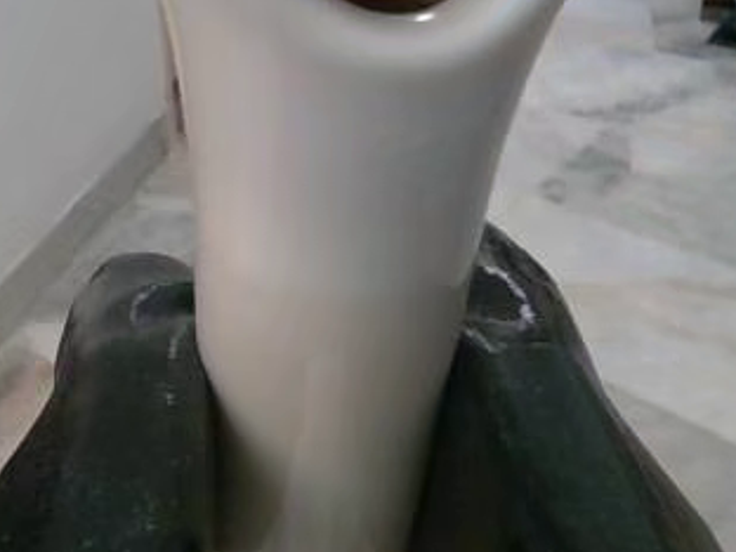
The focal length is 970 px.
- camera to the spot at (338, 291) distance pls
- That's 0.065 m.
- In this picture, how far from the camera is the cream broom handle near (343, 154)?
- 0.060 m or so.
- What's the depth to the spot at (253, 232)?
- That's 0.065 m.
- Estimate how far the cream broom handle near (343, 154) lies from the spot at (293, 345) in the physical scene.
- That's roughly 0.016 m.
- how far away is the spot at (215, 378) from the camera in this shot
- The spot at (215, 378) sits about 0.074 m away.
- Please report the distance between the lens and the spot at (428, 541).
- The spot at (428, 541) sits about 0.085 m away.
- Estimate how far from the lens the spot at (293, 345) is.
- Approximately 0.069 m.
